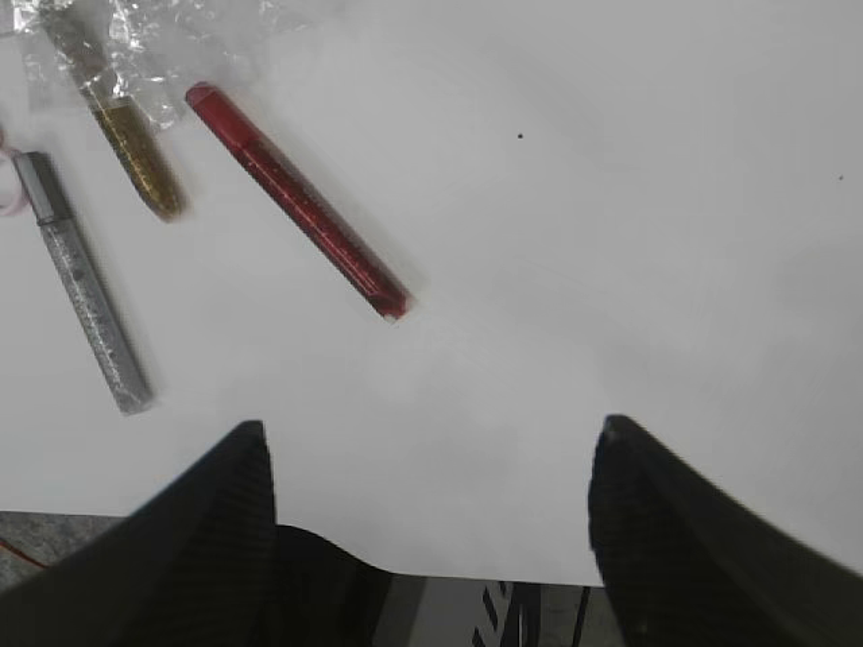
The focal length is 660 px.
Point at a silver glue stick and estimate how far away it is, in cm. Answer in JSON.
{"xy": [82, 283], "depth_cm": 31.0}
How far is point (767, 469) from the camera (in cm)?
28.5
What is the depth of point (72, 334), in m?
0.33
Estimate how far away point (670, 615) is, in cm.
8.5
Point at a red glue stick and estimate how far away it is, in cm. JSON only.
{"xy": [298, 201], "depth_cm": 28.1}
